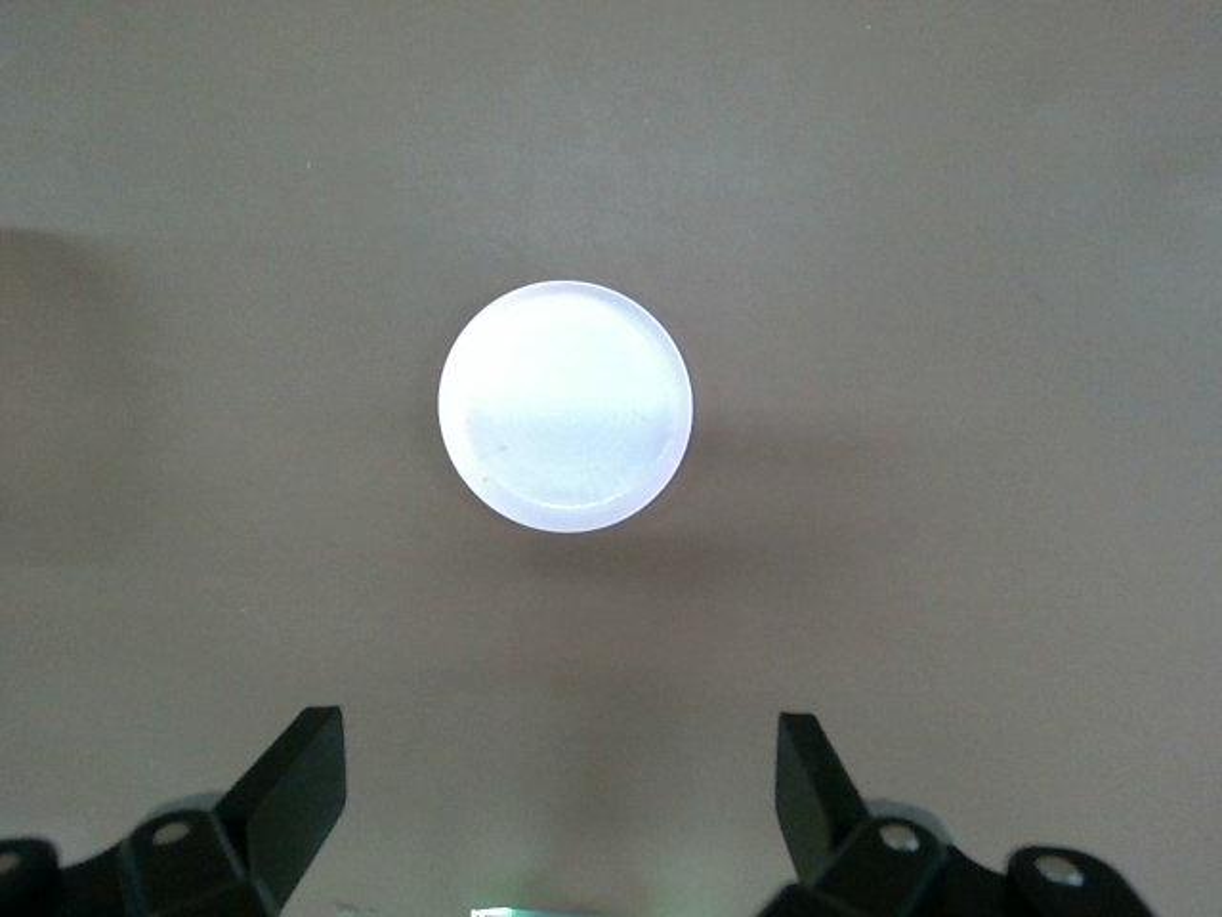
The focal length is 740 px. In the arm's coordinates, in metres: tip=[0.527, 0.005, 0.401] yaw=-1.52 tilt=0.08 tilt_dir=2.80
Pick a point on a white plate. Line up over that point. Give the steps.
White plate: at (566, 390)
Where the gripper would land: (611, 442)
Offset right in the image ≈ -0.034 m
Offset up in the image ≈ 0.038 m
Image right, in the arm's axes = (cos(yaw), sin(yaw)) = (cos(-1.52), sin(-1.52)) = (0.051, -0.999)
Image up, in the arm's axes = (-sin(yaw), cos(yaw)) = (0.999, 0.051)
Move = offset right · image right + offset up · image up = -0.034 · (0.051, -0.999) + 0.038 · (0.999, 0.051) = (0.036, 0.036) m
Goal = tip + move = (0.527, 0.005) + (0.036, 0.036) = (0.563, 0.041) m
Length of the move = √(0.036² + 0.036²) = 0.051 m
Already lined up (within 0.02 m)? 0.051 ≥ 0.02, so no
